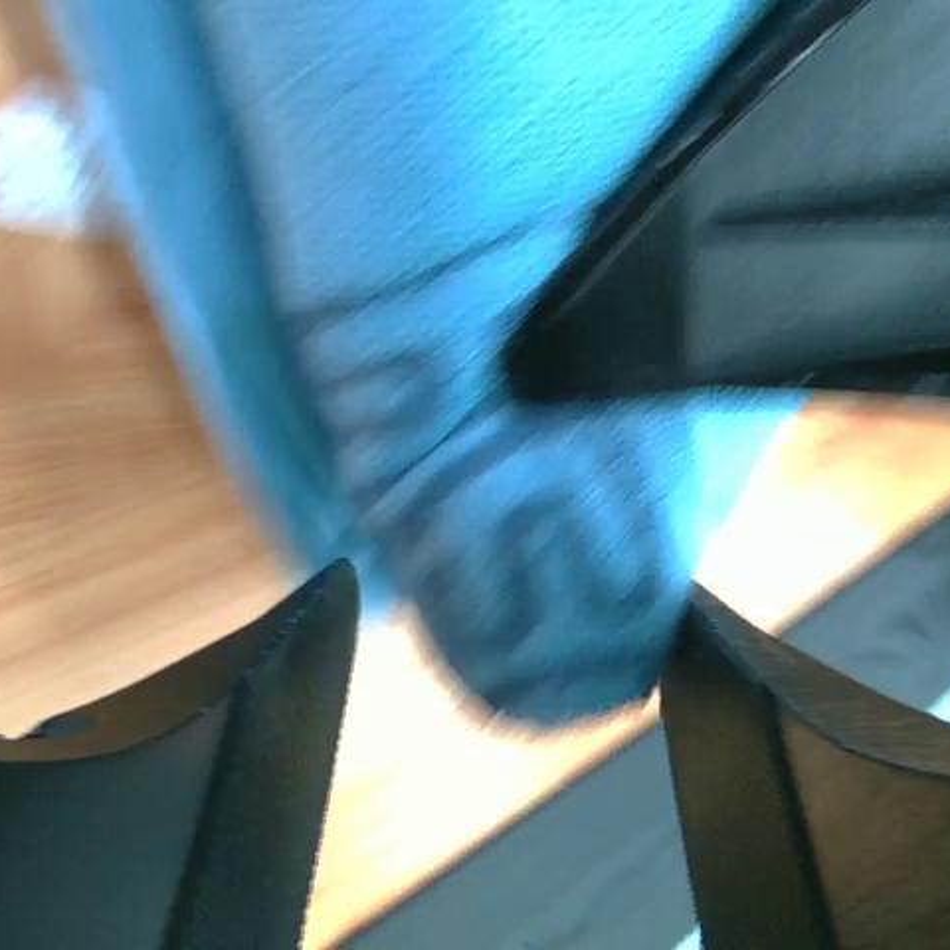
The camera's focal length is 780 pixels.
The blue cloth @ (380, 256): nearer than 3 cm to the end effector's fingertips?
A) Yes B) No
B)
